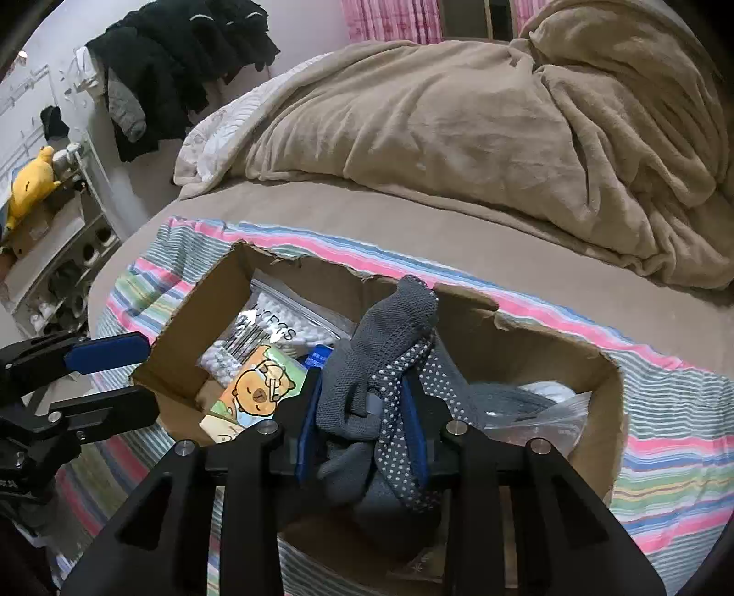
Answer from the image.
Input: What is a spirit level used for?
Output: It is used to check whether a surface is perfectly horizontal or vertical.
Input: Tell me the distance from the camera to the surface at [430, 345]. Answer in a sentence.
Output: The surface at [430, 345] has a depth from the camera of 11.6 cm.
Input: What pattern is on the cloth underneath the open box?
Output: It has stripes in pink, blue, green and white.
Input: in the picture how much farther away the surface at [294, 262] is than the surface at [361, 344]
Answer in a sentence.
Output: The surface at [294, 262] is more remote from the camera than the surface at [361, 344] by 6.4 cm.
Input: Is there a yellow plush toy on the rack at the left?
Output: Yes, there is.
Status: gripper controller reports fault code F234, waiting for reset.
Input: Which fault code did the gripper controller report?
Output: F234
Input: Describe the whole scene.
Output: A black gripper with blue pads holds a bundle of grey fabric over an open cardboard box containing plastic bags and a small colourful packet. The box rests on a striped cloth, with a large rumpled beige blanket behind it. At the left, dark clothes hang on the wall near a rack with a yellow plush toy on it.
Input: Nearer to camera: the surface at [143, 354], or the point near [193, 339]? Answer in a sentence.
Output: Depth-wise, of the surface at [143, 354] and the point near [193, 339], the nearer is the surface at [143, 354].
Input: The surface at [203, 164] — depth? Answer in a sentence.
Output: The z-distance from the camera to the surface at [203, 164] is 55.1 cm.
